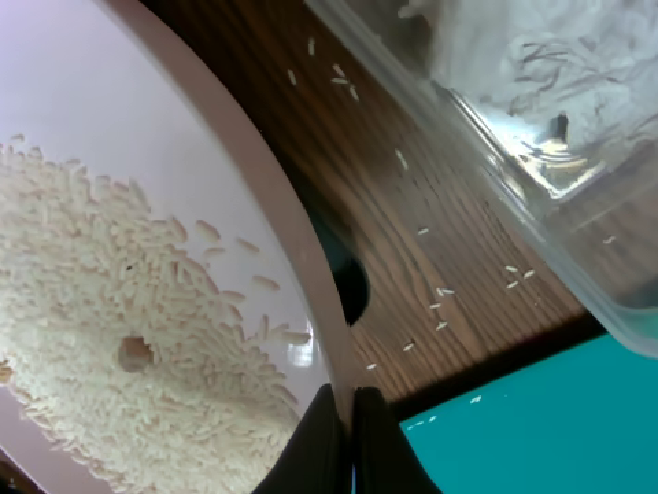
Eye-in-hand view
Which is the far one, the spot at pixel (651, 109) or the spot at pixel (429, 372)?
the spot at pixel (429, 372)
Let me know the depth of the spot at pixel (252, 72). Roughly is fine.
8 inches
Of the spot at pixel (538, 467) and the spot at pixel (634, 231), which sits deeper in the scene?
the spot at pixel (538, 467)
